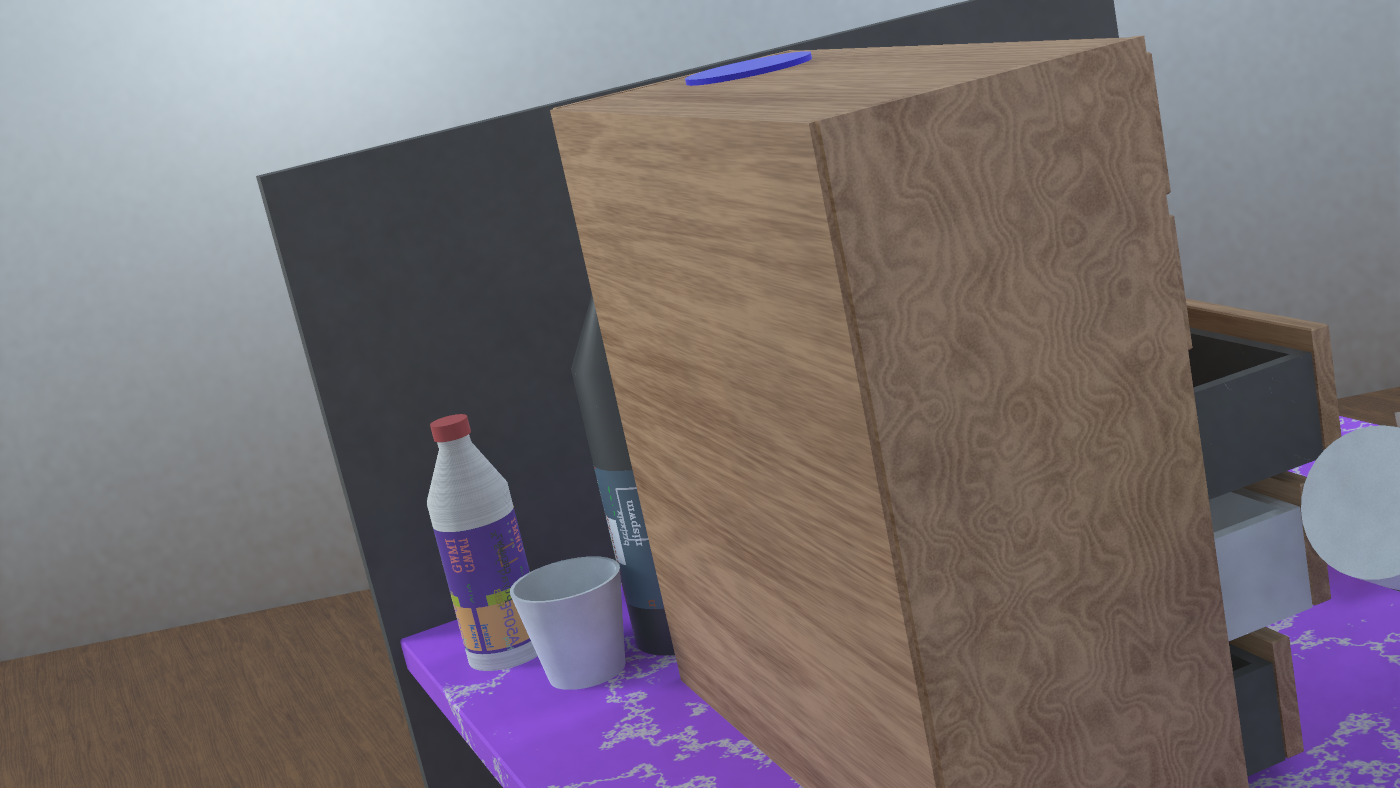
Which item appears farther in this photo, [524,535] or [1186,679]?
[524,535]

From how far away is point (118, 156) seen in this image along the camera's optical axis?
13.370 feet

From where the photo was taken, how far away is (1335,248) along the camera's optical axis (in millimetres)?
4122

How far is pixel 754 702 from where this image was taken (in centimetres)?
114.4

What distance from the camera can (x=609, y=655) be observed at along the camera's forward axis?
4.332ft

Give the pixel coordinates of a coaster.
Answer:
[748,68]

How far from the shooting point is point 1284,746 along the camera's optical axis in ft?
3.26

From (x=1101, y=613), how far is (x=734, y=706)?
0.35 metres

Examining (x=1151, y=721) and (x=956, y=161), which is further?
(x=1151, y=721)

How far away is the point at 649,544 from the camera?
132.1cm

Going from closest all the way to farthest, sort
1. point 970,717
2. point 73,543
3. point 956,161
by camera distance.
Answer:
point 956,161
point 970,717
point 73,543

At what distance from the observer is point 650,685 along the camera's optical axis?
4.266 feet

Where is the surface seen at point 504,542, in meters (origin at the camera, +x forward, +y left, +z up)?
(1.372, 0.156, -0.118)

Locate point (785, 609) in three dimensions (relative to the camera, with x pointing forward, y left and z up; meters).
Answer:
(1.034, -0.051, -0.129)

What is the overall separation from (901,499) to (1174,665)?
0.663ft

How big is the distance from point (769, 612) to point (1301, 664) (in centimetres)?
35.6

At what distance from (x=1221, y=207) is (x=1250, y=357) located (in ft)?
10.72

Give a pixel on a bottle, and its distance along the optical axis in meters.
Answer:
(478, 548), 1.363 meters

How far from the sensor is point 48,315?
4176mm
